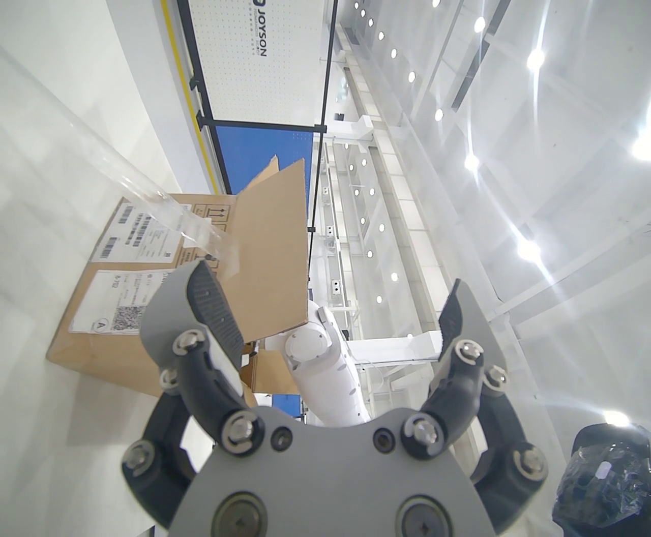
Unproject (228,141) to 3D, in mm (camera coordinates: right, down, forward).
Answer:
(-1004, -1223, 2288)

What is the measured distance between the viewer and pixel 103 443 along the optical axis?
281 mm

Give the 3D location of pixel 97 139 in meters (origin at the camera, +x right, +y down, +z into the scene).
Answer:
(-0.182, -0.100, 0.175)

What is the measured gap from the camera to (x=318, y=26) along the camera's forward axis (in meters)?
1.69

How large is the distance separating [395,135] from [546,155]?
12.882 feet

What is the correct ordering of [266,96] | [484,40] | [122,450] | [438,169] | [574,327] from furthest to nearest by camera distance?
[438,169] → [484,40] → [574,327] → [266,96] → [122,450]

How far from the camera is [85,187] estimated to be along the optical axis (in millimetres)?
268

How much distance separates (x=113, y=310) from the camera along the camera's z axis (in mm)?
247

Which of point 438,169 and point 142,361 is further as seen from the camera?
point 438,169

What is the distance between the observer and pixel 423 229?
220.46 inches

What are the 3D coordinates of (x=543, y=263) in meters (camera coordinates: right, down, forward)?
(3.135, -0.072, 3.486)

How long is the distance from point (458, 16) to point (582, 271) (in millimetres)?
4986

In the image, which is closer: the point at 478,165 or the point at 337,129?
the point at 478,165

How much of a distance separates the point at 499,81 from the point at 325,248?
205.50 inches

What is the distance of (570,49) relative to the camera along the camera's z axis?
268.5 centimetres

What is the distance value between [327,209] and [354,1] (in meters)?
6.76

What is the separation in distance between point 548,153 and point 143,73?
465.2cm

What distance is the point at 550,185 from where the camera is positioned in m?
3.31

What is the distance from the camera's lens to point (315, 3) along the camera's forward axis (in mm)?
1577

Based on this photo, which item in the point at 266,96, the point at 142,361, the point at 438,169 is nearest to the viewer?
the point at 142,361

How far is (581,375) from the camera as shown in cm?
300.7

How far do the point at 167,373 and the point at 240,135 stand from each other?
2662 mm

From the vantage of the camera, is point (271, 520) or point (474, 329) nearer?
point (271, 520)
